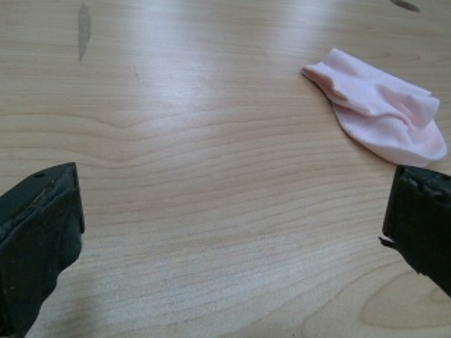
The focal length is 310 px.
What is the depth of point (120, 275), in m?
0.11
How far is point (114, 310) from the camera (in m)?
0.10
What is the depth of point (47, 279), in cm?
6.9
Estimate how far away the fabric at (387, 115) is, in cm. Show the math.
Physical size: about 10.0 cm
Edges: (311, 81), (444, 142)
Apparent size = sqrt((444 - 311)^2 + (142 - 81)^2) = 146 px
Distance = focal length * physical size / apparent size = 310 * 10.0 / 146 = 21.2 cm
